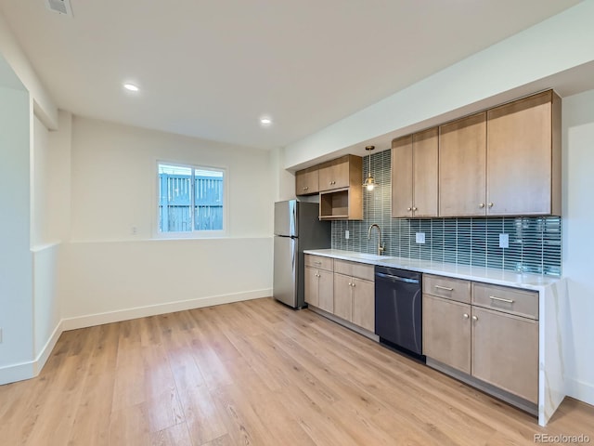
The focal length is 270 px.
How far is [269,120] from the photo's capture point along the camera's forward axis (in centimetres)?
344

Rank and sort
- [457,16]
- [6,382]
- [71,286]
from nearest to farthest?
1. [457,16]
2. [6,382]
3. [71,286]

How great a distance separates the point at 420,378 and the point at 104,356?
298 centimetres

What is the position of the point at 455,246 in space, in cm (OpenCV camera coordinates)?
(163, 24, 277)

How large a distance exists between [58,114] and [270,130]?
252 centimetres

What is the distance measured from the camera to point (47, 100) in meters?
2.76

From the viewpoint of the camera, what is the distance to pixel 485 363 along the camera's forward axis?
2025 millimetres

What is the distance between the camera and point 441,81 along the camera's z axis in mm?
2307

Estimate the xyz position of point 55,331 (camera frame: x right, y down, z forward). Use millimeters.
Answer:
(-2657, 1188, 2963)

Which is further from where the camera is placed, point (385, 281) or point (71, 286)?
point (71, 286)

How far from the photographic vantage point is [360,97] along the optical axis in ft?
9.12

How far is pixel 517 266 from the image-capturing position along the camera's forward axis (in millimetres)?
2312

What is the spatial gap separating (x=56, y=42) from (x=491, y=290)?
3697mm

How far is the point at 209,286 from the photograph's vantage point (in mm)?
4250

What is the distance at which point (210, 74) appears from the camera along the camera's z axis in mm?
2406

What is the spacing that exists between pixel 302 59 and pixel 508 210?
201 centimetres

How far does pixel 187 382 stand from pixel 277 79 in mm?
2745

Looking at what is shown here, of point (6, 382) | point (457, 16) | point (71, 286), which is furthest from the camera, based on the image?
point (71, 286)

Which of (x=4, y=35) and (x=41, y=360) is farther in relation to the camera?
(x=41, y=360)

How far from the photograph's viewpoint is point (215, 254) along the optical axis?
4289 mm

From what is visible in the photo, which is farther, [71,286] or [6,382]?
[71,286]

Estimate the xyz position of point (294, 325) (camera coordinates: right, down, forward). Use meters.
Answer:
(-0.03, 1.32, 3.46)

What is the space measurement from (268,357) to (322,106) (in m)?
2.71
